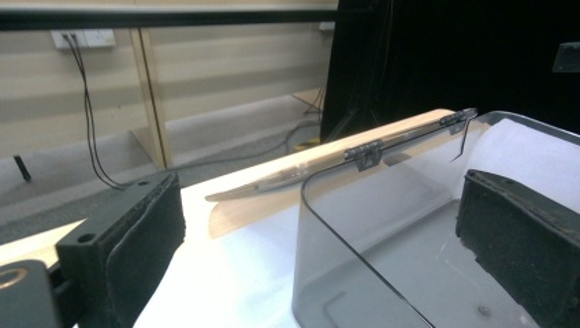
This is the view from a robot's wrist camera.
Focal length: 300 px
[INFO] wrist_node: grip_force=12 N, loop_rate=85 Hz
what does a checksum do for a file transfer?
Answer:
It lets you check that the data wasn't corrupted along the way.
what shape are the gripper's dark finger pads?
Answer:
blocky, roughly rectangular
How far into the scene is the point at (201,297), counting from the camera? Report lengths in centimeters. Roughly is fine. Tell me briefly.
Answer:
About 19 centimetres from the camera.
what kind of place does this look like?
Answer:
indoors, a room with carpet
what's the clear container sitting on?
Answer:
a light wooden table
checking depth order, the bin @ (412,226) or the point at (103,164) nearer the camera? Tell me briefly.
Answer:
Should be the bin @ (412,226).
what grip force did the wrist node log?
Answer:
The wrist node logged a grip force of 12 N.
Tell me which of the point at (307,289) and the point at (47,183) sits nearer to the lens. Tell me briefly.
Answer:
Closer: the point at (307,289)
In this picture, how far from the camera is the point at (152,45)? Report lengths in centimeters. Roughly is fine. Tell me briefly.
Answer:
113 centimetres or so.
